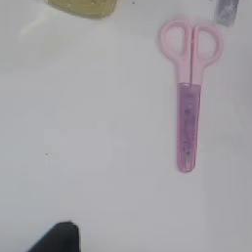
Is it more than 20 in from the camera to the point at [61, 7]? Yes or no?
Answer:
no
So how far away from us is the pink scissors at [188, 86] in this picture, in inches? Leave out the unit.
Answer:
15
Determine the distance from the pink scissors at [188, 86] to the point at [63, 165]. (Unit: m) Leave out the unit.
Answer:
0.11
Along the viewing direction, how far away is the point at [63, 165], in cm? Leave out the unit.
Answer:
35
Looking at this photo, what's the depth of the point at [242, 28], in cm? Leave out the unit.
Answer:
40
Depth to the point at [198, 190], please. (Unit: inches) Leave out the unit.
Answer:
14
